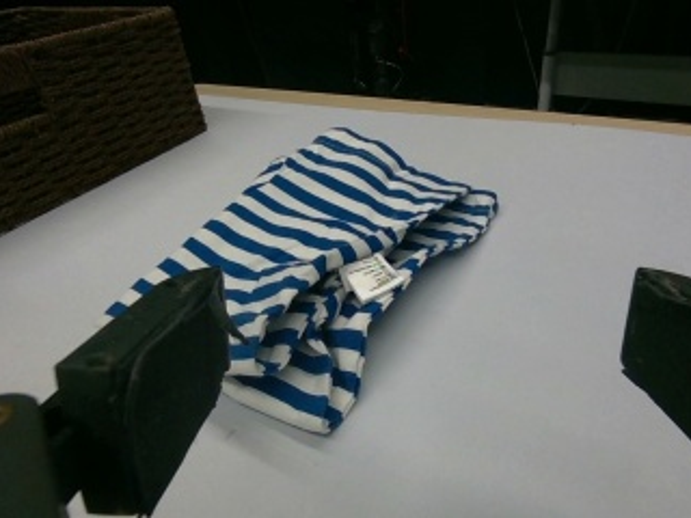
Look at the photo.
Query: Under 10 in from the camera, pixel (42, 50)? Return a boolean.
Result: false
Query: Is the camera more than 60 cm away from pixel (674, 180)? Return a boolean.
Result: false
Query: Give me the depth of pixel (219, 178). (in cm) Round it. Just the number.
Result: 42
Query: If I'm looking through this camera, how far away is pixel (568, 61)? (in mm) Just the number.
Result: 1527
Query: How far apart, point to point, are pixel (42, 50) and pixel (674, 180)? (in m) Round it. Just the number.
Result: 0.48
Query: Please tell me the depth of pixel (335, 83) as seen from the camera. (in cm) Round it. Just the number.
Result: 181
